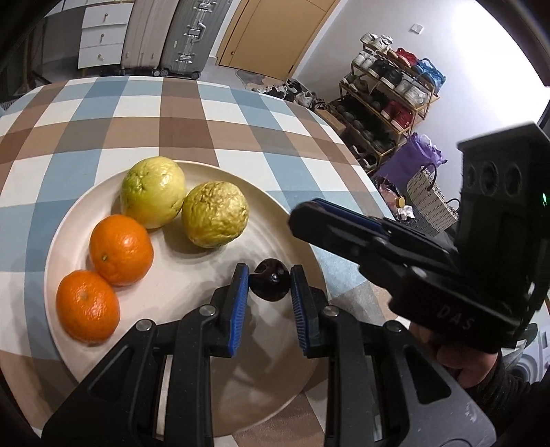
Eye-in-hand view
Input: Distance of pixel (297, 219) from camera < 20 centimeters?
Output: yes
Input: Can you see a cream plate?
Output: yes
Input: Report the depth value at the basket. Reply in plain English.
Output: The depth of the basket is 90.8 centimeters.
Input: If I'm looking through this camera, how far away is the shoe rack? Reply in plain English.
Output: The shoe rack sits 135.5 centimeters from the camera.
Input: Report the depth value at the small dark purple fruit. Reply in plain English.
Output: The small dark purple fruit appears at a camera distance of 12.6 centimeters.
